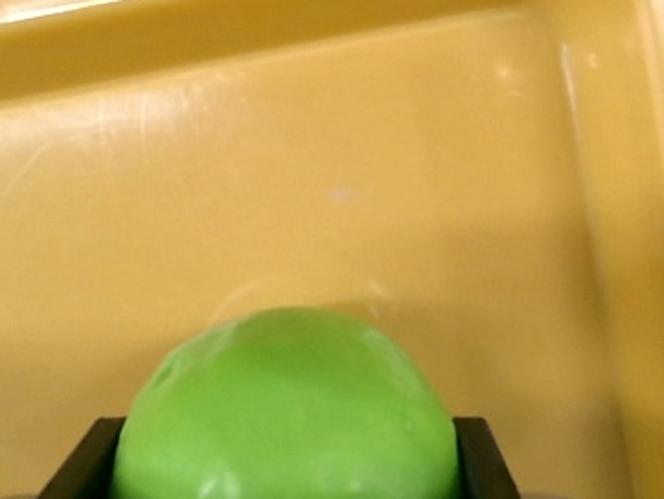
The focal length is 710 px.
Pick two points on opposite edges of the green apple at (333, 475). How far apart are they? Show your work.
Actual size ≈ 6.4 cm
Edge pixels: (113, 475), (462, 475)
Size in the image = 462 - 113 = 349 px
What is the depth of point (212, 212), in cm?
18.5
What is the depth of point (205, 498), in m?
0.118
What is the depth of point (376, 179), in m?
0.184
